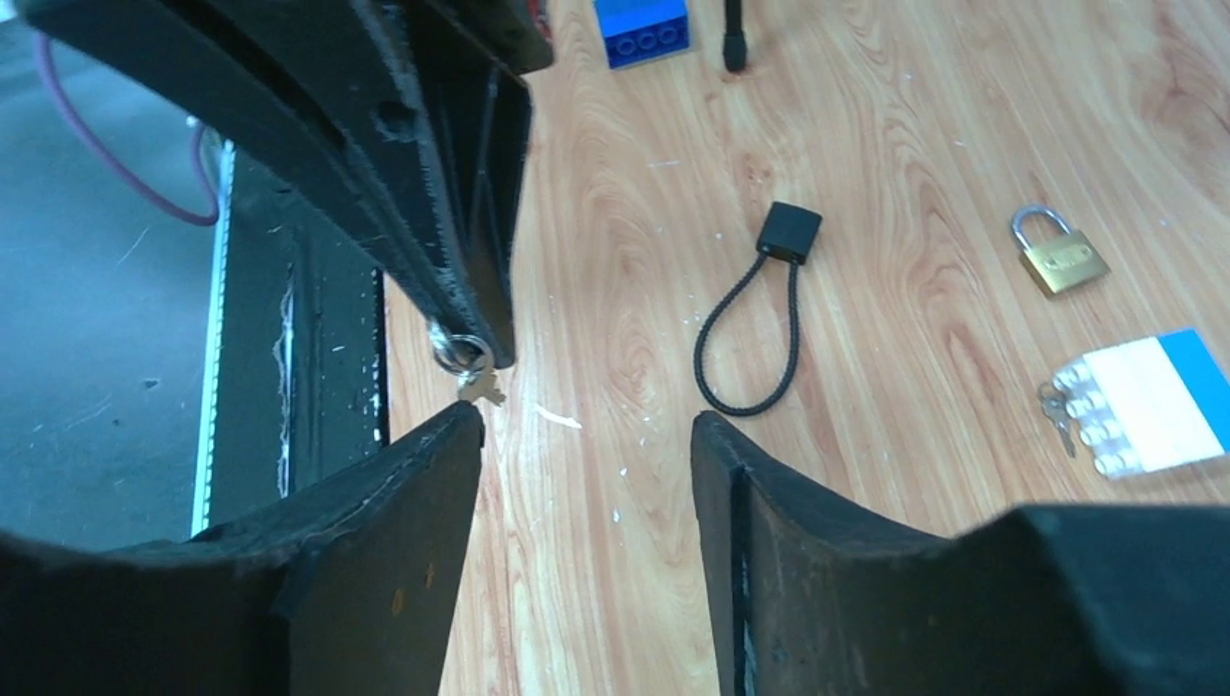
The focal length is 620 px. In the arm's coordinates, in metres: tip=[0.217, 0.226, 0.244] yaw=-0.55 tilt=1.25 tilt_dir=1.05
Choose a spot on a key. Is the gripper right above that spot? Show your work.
Key: pixel (476, 383)
Going straight down, the gripper lands at: (640, 517)
Offset right in the picture ~ -0.029 m
Offset up in the picture ~ 0.011 m
Picture right, in the arm's axes = (cos(yaw), sin(yaw)) = (cos(-0.55), sin(-0.55)) = (0.853, -0.523)
Picture up, in the arm's axes = (-sin(yaw), cos(yaw)) = (0.523, 0.853)
Move = offset right * picture right + offset up * picture up = -0.029 * (0.853, -0.523) + 0.011 * (0.523, 0.853) = (-0.019, 0.025) m
Goal = tip + move = (0.217, 0.226) + (-0.019, 0.025) = (0.198, 0.251) m
Length of the move = sqrt((-0.019)**2 + 0.025**2) = 0.031 m
Lined up (within 0.02 m)? 0.031 >= 0.02, so no
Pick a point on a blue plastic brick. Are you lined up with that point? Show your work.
Blue plastic brick: pixel (638, 32)
Going straight down, the gripper lands at: (640, 517)
Offset right in the picture ~ 0.007 m
Offset up in the picture ~ 0.343 m
Picture right, in the arm's axes = (cos(yaw), sin(yaw)) = (cos(-0.55), sin(-0.55)) = (0.853, -0.523)
Picture up, in the arm's axes = (-sin(yaw), cos(yaw)) = (0.523, 0.853)
Move = offset right * picture right + offset up * picture up = 0.007 * (0.853, -0.523) + 0.343 * (0.523, 0.853) = (0.185, 0.289) m
Goal = tip + move = (0.217, 0.226) + (0.185, 0.289) = (0.402, 0.515) m
Length of the move = sqrt(0.185**2 + 0.289**2) = 0.343 m
Lined up (within 0.02 m)? 0.343 >= 0.02, so no
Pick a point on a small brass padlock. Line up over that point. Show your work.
Small brass padlock: pixel (1065, 261)
Going straight down, the gripper lands at: (640, 517)
Offset right in the picture ~ 0.257 m
Offset up in the picture ~ 0.142 m
Picture right, in the arm's axes = (cos(yaw), sin(yaw)) = (cos(-0.55), sin(-0.55)) = (0.853, -0.523)
Picture up, in the arm's axes = (-sin(yaw), cos(yaw)) = (0.523, 0.853)
Move = offset right * picture right + offset up * picture up = 0.257 * (0.853, -0.523) + 0.142 * (0.523, 0.853) = (0.293, -0.013) m
Goal = tip + move = (0.217, 0.226) + (0.293, -0.013) = (0.510, 0.213) m
Length of the move = sqrt(0.293**2 + (-0.013)**2) = 0.293 m
Lined up already (within 0.02 m)? 0.293 >= 0.02, so no
